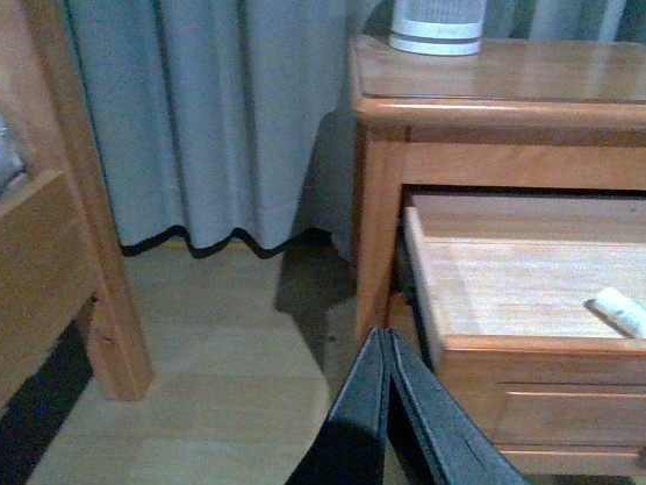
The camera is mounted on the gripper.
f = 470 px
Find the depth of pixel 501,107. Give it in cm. Around 42.2 centimeters.
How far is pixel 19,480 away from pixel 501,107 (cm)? approx 73.7 centimeters
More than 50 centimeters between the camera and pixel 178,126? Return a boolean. True
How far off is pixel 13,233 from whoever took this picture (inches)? Around 17.3 inches.
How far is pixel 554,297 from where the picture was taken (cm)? 42.1 centimeters from the camera.
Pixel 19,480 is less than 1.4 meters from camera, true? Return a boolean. True
